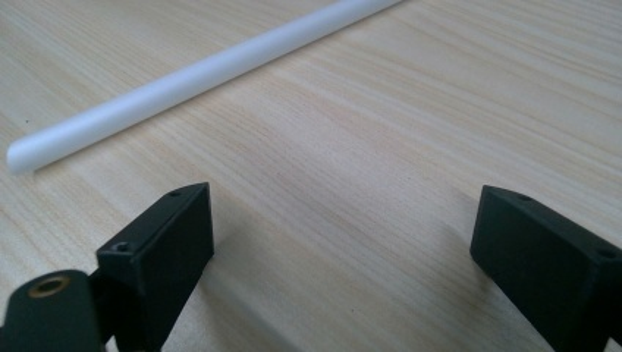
Of the two, pixel x=167, y=245 and pixel x=613, y=206, which one is farther back?
1) pixel x=167, y=245 2) pixel x=613, y=206

2) pixel x=613, y=206

For this image, determine the depth of pixel x=87, y=62.
1) 0.052 m 2) 0.032 m 3) 0.142 m 4) 0.086 m

3) 0.142 m

Check if pixel x=304, y=55 is closer to camera than pixel x=282, y=294.
1) Yes 2) No

2) No

how far is pixel x=87, y=62 from pixel x=613, y=206 in real life
1) 0.417 m 2) 0.215 m 3) 0.807 m 4) 0.111 m

2) 0.215 m

